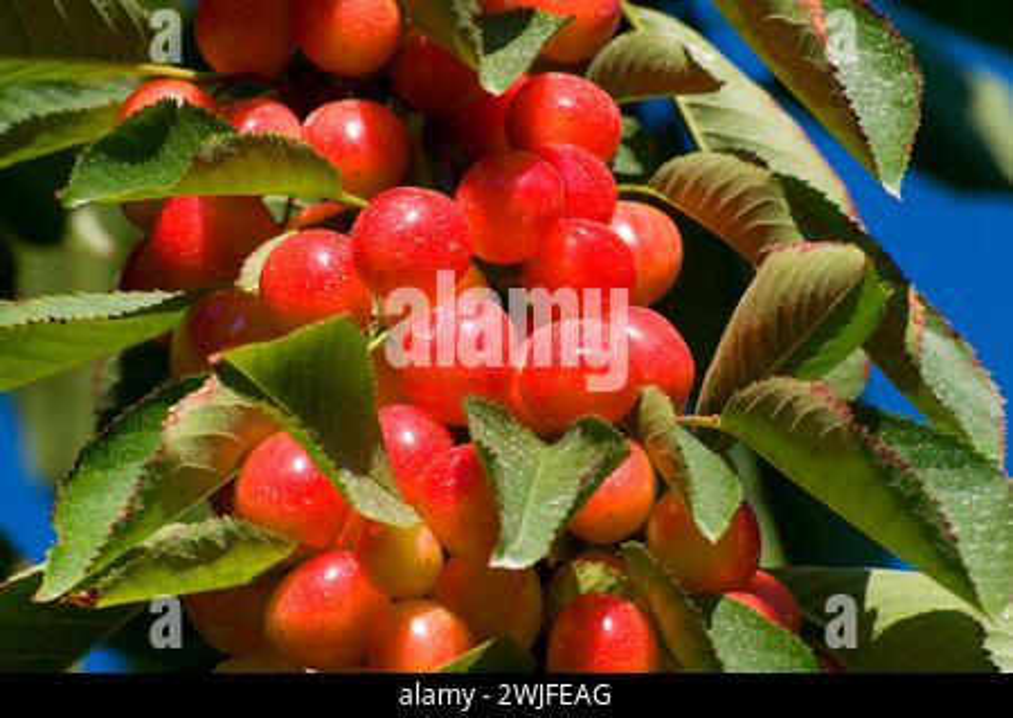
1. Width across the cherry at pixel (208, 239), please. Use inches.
About 1.0 inches.
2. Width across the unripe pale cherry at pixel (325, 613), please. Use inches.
About 0.8 inches.
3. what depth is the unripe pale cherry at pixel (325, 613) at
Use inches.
About 21.3 inches.
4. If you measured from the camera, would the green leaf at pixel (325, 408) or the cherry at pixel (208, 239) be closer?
The green leaf.
